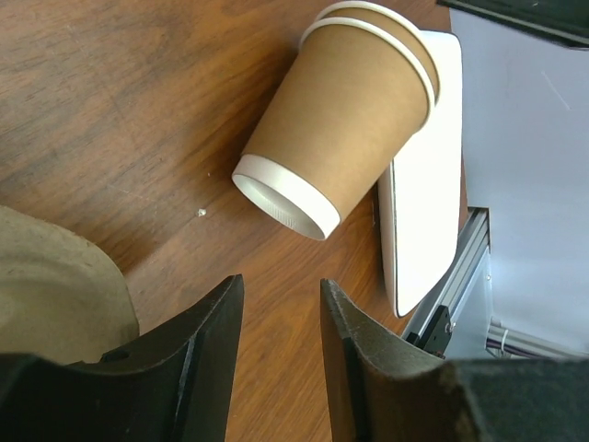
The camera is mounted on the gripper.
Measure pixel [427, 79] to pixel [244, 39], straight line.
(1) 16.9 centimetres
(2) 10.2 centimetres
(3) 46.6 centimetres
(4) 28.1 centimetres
(2)
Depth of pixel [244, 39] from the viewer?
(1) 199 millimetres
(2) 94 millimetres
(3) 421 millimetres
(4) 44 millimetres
(1)
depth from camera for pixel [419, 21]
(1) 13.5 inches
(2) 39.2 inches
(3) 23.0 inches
(1)
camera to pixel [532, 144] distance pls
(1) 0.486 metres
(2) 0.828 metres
(1)
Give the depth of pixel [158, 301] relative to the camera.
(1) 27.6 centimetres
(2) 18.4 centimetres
(2)
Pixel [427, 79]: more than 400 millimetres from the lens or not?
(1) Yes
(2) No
(2)
